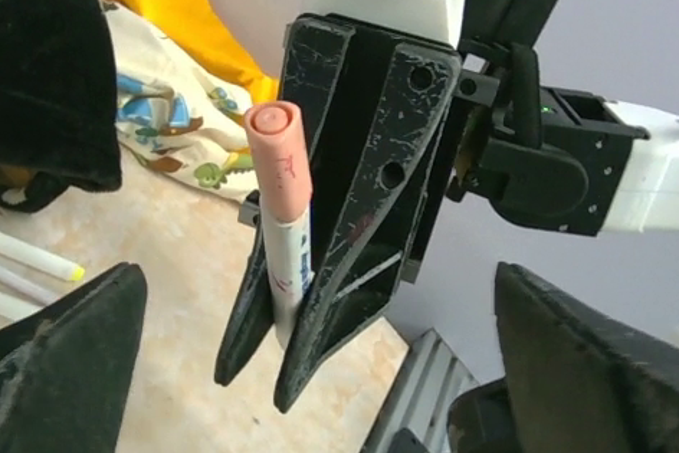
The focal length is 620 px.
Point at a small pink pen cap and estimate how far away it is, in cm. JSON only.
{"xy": [271, 120], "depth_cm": 13.1}
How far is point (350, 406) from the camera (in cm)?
55.1
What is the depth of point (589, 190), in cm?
30.1
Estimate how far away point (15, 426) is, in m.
0.083
